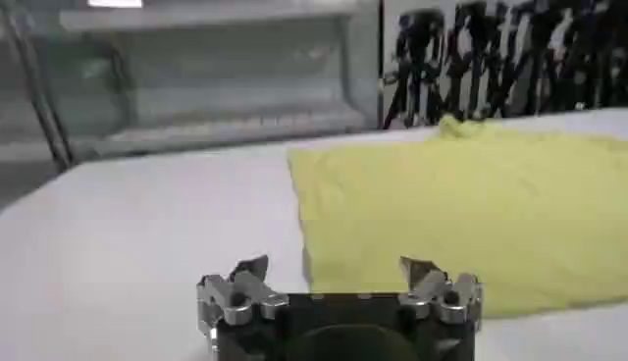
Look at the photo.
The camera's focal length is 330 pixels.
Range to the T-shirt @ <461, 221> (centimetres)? It's roughly 30.8 cm from the lens.
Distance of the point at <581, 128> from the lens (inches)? Looks like 20.9 in.
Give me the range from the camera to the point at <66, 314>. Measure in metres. Depth: 0.233 m.
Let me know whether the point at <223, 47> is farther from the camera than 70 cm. yes
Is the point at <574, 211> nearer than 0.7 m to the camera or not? yes
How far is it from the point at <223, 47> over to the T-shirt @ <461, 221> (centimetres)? I'd say 126.1 cm.
